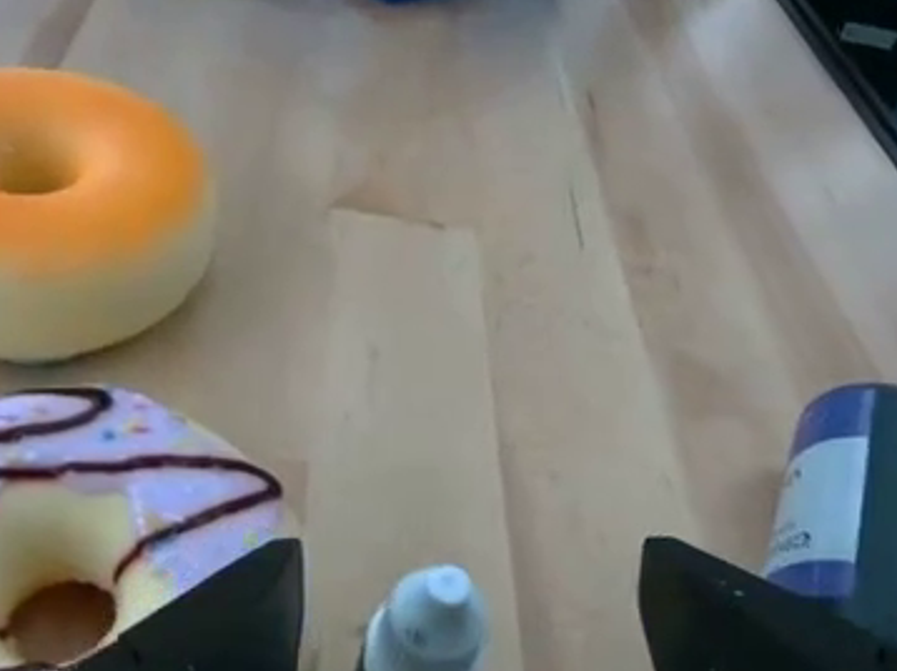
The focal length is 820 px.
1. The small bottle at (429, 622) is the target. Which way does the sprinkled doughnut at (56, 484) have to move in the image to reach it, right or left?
right
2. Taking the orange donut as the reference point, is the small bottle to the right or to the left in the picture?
right
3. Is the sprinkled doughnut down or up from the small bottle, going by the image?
up
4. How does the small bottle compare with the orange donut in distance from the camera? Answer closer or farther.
closer
